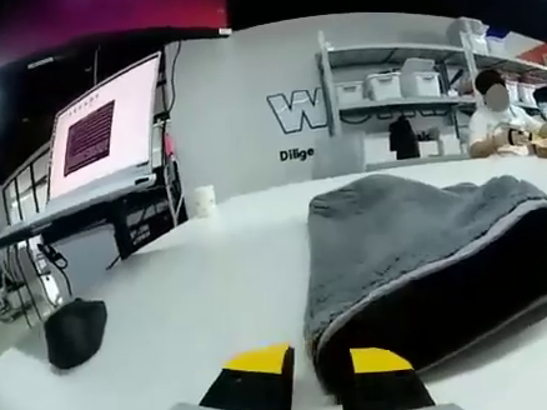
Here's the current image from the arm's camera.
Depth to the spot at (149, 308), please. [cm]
22.6 cm.

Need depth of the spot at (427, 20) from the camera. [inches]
92.0 in.

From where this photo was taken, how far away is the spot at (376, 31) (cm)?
252.5 cm.

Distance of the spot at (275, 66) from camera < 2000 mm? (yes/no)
No.

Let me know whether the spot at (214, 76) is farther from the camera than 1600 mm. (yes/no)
Yes.

